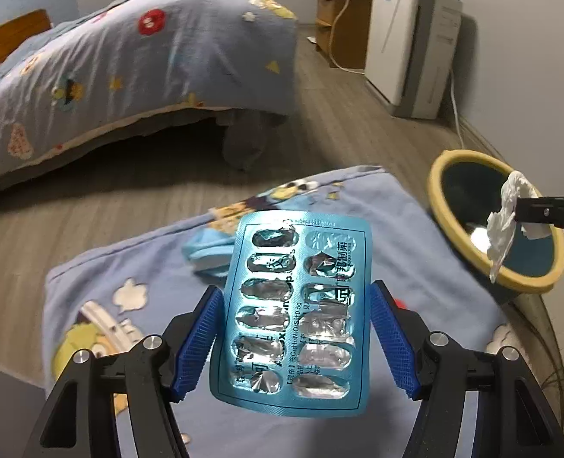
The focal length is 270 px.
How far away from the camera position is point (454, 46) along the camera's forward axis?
68.1 centimetres

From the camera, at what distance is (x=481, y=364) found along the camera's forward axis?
0.190ft

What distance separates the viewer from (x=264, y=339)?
0.335ft

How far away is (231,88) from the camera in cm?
55.1

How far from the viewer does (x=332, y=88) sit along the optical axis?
3.705 ft

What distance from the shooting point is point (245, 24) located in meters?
0.46

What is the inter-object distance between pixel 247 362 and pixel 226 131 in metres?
0.69

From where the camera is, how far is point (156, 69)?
0.52m

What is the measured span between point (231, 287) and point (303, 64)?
5.410ft

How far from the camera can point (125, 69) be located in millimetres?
502

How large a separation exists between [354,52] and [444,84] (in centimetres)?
67.5

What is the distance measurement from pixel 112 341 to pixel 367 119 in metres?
1.03

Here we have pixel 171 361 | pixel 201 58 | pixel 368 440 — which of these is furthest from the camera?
pixel 201 58

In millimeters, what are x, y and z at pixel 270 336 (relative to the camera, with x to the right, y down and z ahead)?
(-5, 44, 103)

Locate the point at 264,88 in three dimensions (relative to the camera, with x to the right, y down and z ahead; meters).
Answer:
(-0.045, -0.330, 0.565)

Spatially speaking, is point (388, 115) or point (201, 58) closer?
point (201, 58)

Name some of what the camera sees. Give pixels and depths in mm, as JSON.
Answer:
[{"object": "blue cartoon quilt", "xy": [133, 256], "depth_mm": 282}, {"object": "blue blister pack", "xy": [293, 316], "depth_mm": 106}]

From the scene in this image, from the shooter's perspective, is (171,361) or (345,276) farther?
(345,276)
